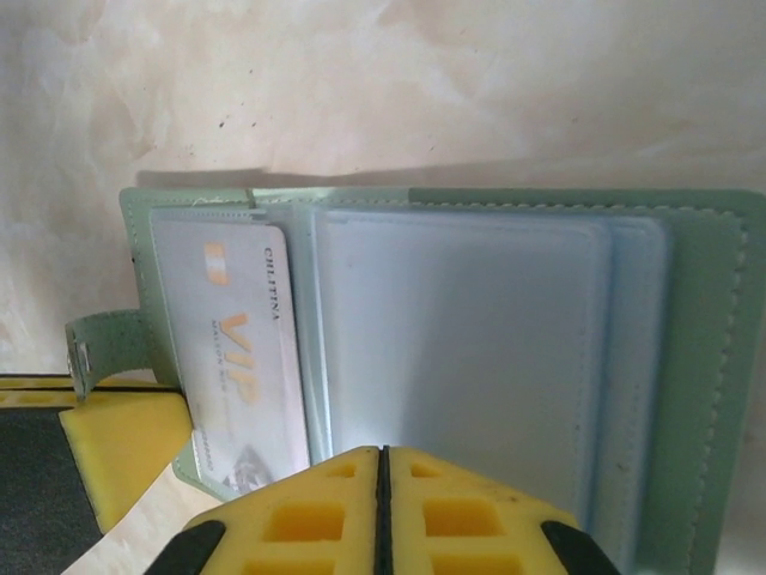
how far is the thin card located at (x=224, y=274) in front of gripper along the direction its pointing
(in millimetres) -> 46mm
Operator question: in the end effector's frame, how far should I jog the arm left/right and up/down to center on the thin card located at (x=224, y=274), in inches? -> Left: 1.7in, up: 0.9in
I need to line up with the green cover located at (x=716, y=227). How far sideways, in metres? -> Right: 0.049m
